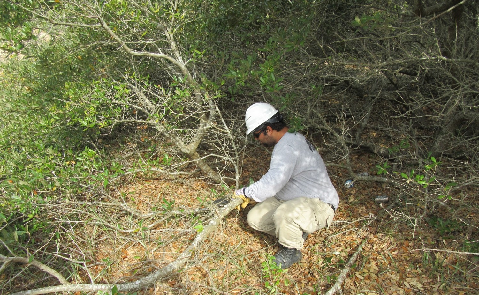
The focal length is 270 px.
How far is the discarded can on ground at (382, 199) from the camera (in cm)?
360.2
